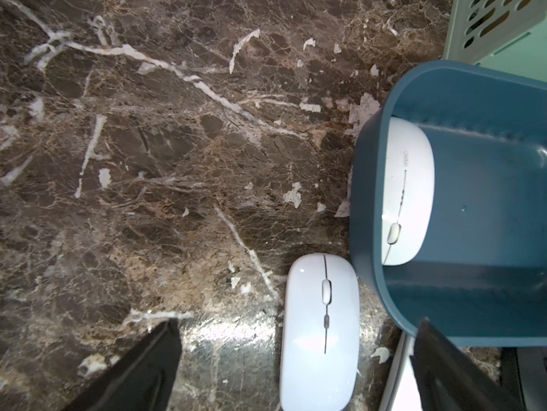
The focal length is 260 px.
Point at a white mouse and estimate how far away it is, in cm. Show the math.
Pixel: (321, 299)
Opposite edges: (283, 334), (359, 339)
Size in pixels = sqrt((359 - 283)^2 + (339 - 334)^2) = 76 px
Physical size ≈ 5.4 cm
Depth = focal length * physical size / size in pixels = 260 * 5.4 / 76 = 18.5 cm
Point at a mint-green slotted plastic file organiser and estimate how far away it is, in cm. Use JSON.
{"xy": [511, 34], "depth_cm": 17.6}
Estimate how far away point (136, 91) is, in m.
0.187
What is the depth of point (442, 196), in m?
0.228
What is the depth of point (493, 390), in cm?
6.5
